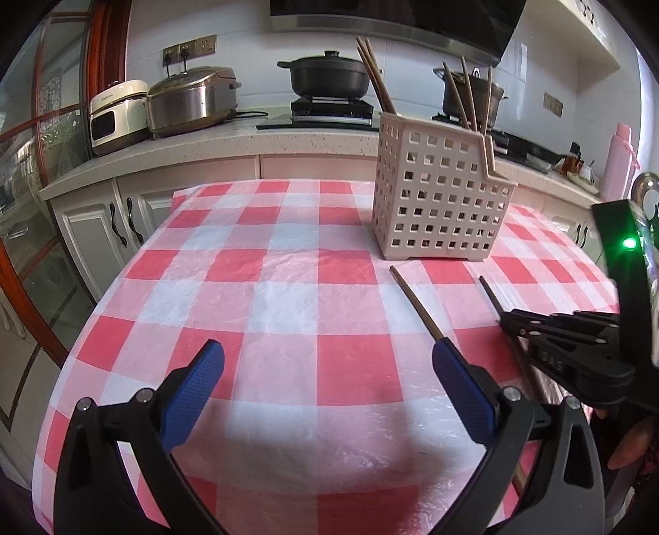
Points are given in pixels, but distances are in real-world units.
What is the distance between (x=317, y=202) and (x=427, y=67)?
91.2 cm

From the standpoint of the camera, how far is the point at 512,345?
175 mm

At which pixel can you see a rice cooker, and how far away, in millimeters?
[190, 98], 494 millimeters

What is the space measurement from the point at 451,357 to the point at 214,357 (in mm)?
107

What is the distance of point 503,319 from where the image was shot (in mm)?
190

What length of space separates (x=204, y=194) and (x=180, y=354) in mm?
342

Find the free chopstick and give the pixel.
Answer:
(416, 304)

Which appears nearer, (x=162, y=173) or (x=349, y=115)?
(x=162, y=173)

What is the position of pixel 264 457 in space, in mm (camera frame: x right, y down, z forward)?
(-36, 106, 113)

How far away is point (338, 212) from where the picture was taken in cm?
35.5

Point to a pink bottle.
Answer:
[620, 161]

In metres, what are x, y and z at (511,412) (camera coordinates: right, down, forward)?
(0.059, 0.046, 0.056)

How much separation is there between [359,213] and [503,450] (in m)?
0.338

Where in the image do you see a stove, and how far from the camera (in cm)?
(329,112), 56.9 cm

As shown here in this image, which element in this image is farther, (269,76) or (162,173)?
(269,76)

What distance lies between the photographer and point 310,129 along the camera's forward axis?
447 millimetres

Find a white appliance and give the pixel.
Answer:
(117,110)

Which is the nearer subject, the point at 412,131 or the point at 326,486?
the point at 326,486

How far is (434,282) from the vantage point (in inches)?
9.47

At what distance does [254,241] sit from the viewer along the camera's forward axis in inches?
11.30

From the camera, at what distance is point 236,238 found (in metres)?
0.292

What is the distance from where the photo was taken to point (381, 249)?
0.893ft
